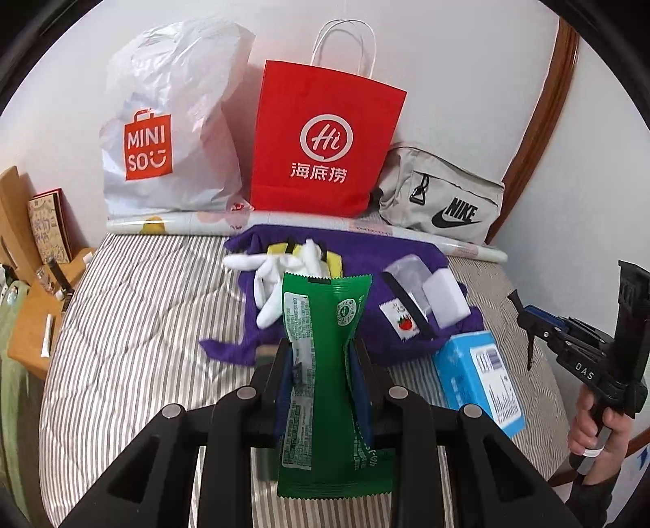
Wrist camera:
<question>I want the one farther from the camera, the surface at column 315, row 72 or the surface at column 523, row 322.</question>
<answer>surface at column 315, row 72</answer>
<question>I'm checking: the surface at column 223, row 271 further than 20 inches from the camera?</question>
<answer>No.</answer>
<question>Estimate the distance between the camera and the surface at column 166, row 279. Give it in inches. Digits only.</question>
<answer>11.9</answer>
<question>Determine the distance from the surface at column 167, row 466 to the surface at column 252, row 441. Give it in inches. Digits only.</question>
<answer>1.1</answer>
<question>Compute the depth of the surface at column 292, row 304 in camera coordinates. Give it in inches. Digits only.</question>
<answer>5.3</answer>
<question>How far away from the viewer does the surface at column 167, row 466 sit (inches)? Digits only.</question>
<answer>1.6</answer>
